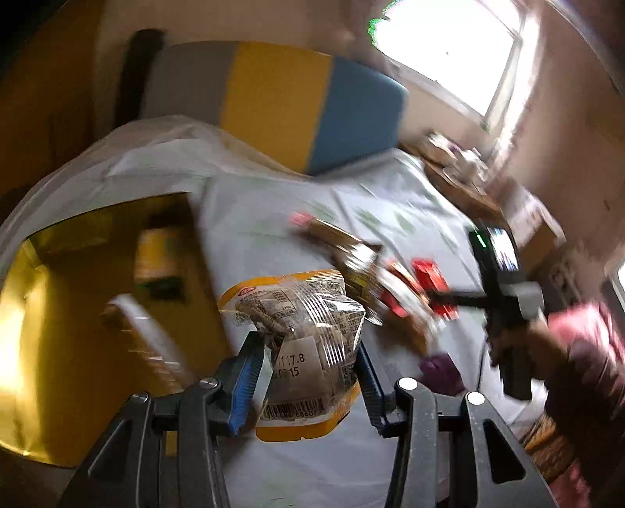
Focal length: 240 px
How far is the spot at 184,162 from where the picture was taken? A rough figure will do.
I'd estimate 47cm.
Tell me: the spot at 490,248 or the spot at 335,122, which is nearer the camera?
The spot at 490,248 is nearer.
What is the distance between the camera and the spot at 220,416? A rough figure will do.
The camera is 6cm from the spot at 220,416.
Is it the spot at 340,192 or the spot at 265,138 that's closer to the camera?
That would be the spot at 340,192.
How far into the scene is the spot at 104,301, counting from the camera? A rough figure will do.
Roughly 19cm.
